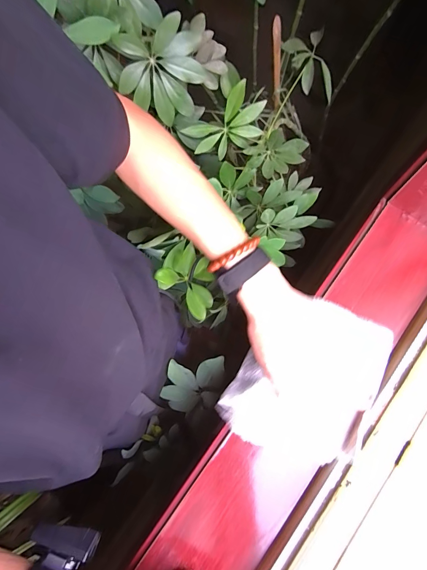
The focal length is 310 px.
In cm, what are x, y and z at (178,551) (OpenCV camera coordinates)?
(-4.1, 31.3, 34.2)

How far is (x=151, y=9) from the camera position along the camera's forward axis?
41.5 centimetres

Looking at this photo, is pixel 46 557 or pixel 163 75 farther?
pixel 163 75

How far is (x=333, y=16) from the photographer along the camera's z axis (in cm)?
154.5

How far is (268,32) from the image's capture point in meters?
0.710

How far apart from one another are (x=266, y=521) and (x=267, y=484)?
0.132ft

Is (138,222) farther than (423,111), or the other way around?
(423,111)

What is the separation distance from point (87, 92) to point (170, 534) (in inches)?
18.21

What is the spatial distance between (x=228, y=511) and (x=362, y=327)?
0.914 feet

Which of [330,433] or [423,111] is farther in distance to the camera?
[423,111]

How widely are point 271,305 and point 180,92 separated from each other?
12.49 inches

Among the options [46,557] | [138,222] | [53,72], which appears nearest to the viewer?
[53,72]

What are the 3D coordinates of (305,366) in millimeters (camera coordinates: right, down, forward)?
(118, 105, 384)

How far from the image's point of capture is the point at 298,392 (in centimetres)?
37.3

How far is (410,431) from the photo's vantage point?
366 mm

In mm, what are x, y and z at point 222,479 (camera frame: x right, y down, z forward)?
(11, 237, 358)

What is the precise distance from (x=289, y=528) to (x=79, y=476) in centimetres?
25.3

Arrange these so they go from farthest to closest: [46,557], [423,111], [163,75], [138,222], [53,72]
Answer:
[423,111], [138,222], [163,75], [46,557], [53,72]

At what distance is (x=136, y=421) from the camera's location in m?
0.453

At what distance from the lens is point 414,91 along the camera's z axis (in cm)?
145.8

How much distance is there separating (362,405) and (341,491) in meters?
0.102

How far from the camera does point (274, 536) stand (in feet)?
1.109

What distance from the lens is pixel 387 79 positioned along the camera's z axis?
4.924 feet
